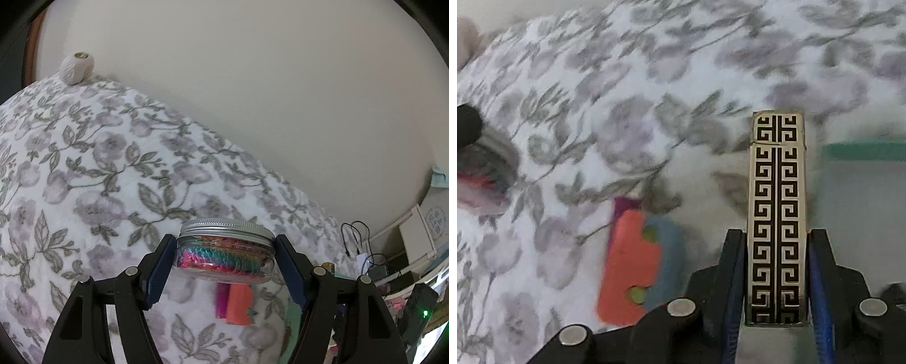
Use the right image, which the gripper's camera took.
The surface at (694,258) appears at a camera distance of 21.6 cm.
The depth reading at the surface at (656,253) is 20.7 cm.
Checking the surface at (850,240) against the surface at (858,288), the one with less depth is the surface at (858,288).
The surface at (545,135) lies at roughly 34.1 cm from the camera.
